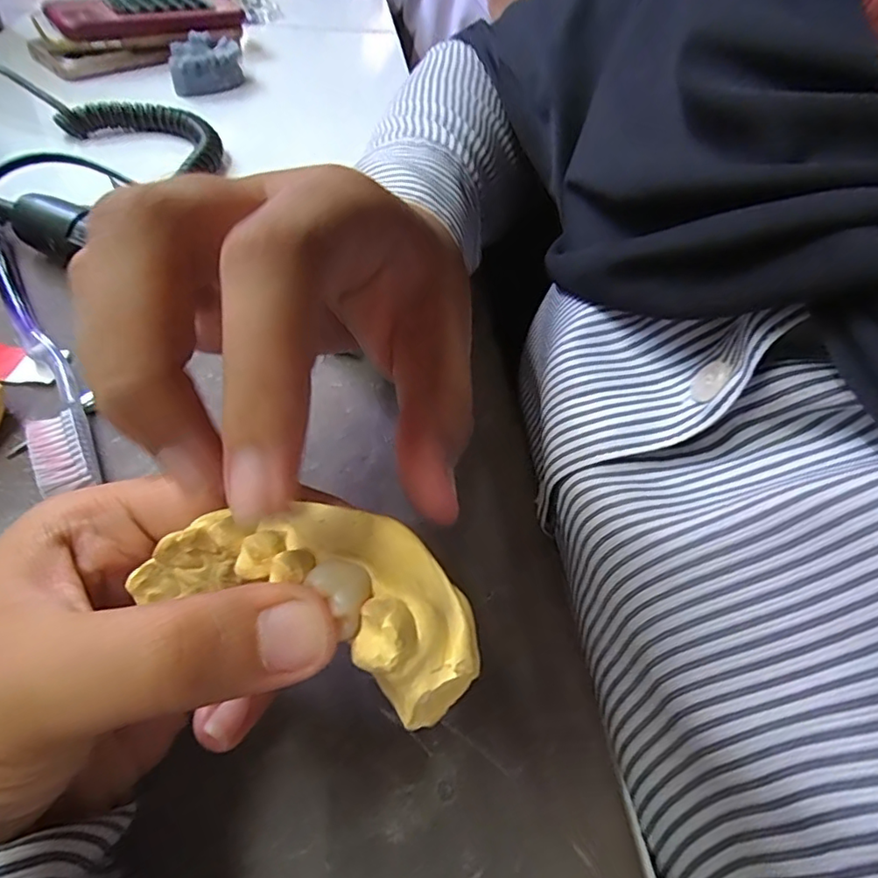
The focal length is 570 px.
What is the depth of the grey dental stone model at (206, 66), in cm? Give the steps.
Edges: (169, 66), (242, 66)
Real size ~ 5.8 cm
Size in pixels = 242 - 169 = 73 px
Depth = focal length * real size / size in pixels = 570 * 5.8 / 73 = 45.3 cm
